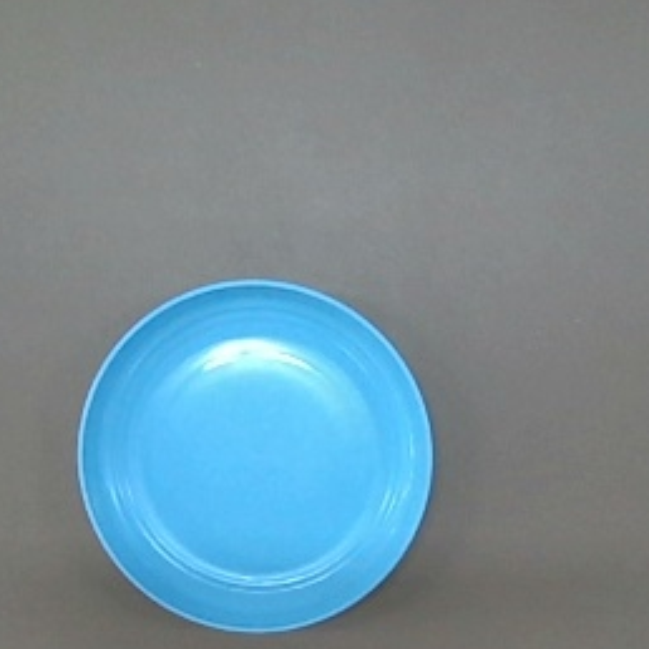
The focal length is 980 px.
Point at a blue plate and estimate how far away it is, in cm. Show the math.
Location: (257, 441)
Edge pixels: (79, 456), (431, 456)
Apparent size = 431 - 79 = 352 px
Physical size: about 19.6 cm
Distance from the camera = focal length * physical size / apparent size = 980 * 19.6 / 352 = 54.6 cm
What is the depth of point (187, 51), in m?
0.544
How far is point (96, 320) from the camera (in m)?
0.560
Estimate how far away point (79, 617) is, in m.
0.578
